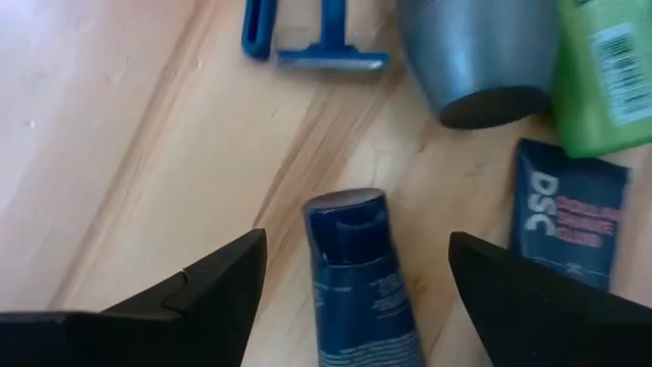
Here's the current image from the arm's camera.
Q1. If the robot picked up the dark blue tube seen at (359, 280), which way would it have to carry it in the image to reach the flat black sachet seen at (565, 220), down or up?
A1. Up

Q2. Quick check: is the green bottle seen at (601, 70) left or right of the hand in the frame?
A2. Right

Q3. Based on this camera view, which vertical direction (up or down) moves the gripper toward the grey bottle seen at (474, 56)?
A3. Up

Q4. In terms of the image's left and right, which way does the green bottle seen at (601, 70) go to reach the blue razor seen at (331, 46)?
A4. Left

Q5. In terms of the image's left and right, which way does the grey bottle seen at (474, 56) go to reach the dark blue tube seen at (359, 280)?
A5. Left

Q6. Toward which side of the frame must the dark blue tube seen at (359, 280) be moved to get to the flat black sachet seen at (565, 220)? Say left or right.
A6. Right

